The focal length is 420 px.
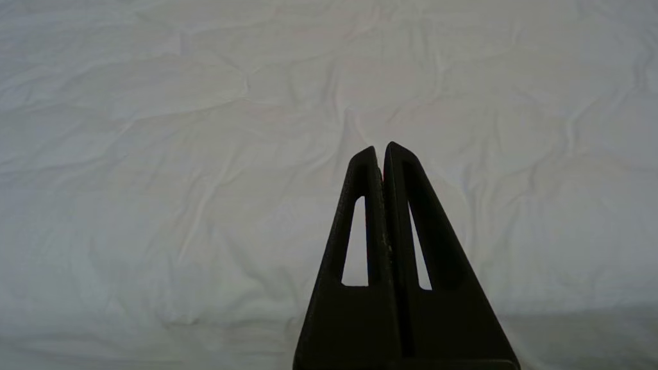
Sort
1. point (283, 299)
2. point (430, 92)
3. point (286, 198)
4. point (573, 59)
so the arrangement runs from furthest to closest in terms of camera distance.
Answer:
point (573, 59), point (430, 92), point (286, 198), point (283, 299)

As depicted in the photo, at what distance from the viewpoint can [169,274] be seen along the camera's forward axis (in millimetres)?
415

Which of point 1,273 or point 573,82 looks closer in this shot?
point 1,273

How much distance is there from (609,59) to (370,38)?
0.400 metres

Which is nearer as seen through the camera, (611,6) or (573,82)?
(573,82)

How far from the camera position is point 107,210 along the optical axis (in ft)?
1.530

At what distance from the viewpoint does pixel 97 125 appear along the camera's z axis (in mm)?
579

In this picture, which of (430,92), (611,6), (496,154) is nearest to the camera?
(496,154)

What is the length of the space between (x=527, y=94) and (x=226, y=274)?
0.482m

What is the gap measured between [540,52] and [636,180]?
31.2cm

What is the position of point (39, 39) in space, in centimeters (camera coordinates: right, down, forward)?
(-54.1, -27.2, 78.2)

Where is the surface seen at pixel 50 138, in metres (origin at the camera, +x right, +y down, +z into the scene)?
(-0.372, -0.063, 0.564)

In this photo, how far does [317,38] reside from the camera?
74.9 centimetres

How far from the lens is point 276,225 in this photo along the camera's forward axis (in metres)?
0.437

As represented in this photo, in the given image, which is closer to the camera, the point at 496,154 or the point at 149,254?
the point at 149,254

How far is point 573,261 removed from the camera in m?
0.400

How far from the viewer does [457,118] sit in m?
0.557

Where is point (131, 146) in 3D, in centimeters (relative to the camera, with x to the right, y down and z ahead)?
(-25.5, -5.0, 54.3)

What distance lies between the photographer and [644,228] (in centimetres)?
41.4

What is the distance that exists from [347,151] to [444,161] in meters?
0.119

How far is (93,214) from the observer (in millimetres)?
462

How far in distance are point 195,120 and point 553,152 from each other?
471mm

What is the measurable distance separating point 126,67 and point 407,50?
473mm
